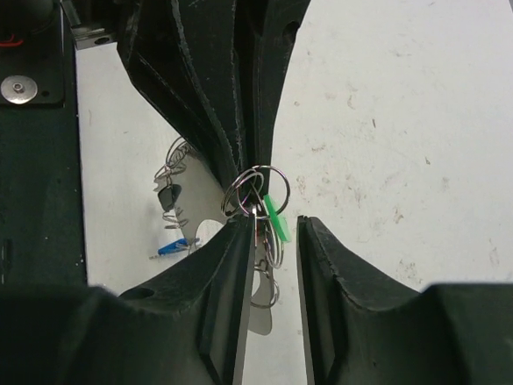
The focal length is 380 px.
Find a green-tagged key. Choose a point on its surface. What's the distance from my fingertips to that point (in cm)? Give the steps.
Where the fingertips would meet: at (274, 220), depth ≈ 14.9 cm
Green-tagged key: at (278, 220), depth ≈ 16.1 cm
Ahead = object depth − fingertip depth = 16.1 − 14.9 = 1.2 cm
Right of the fingertips ≈ 0.1 cm
Down from the fingertips ≈ 0.1 cm
Total distance = √(ahead² + right² + down²) = √(1.2² + 0.1² + 0.1²) = 1.2 cm
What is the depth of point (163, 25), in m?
0.132
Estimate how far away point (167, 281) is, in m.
0.080
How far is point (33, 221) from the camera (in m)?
0.332
